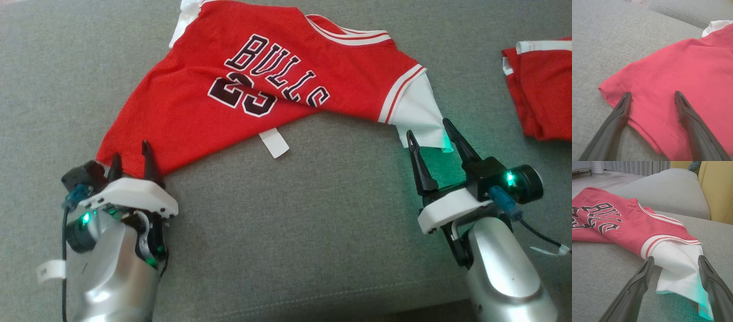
distance from the surface at x=587, y=169 to the surface at x=649, y=316 - 340.3 cm
the surface at x=676, y=167 camera range - 242.8 cm
the surface at x=649, y=316 camera distance - 11.7 cm
the surface at x=649, y=293 distance from viewpoint - 13.6 cm
